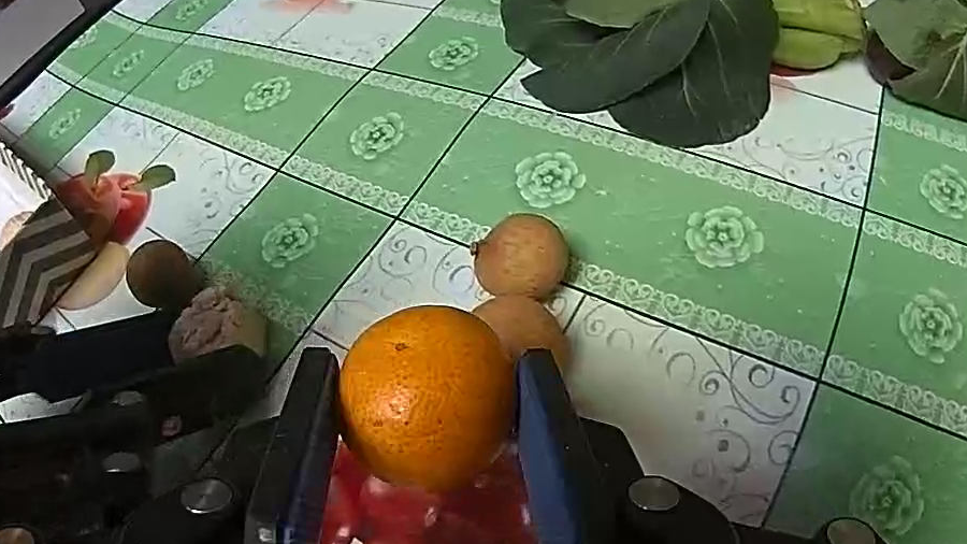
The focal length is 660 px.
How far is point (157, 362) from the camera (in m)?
0.18
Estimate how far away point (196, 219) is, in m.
0.24
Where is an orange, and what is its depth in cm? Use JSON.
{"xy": [423, 381], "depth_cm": 10.4}
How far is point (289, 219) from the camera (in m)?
0.23
